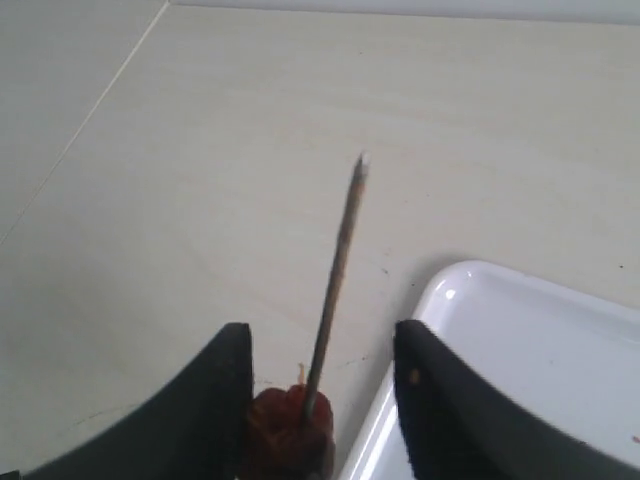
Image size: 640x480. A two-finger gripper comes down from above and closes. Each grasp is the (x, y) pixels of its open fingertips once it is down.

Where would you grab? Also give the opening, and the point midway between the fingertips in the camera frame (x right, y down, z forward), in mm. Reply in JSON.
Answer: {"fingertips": [[341, 178], [382, 174]], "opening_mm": 34, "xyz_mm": [34, -35, 387]}

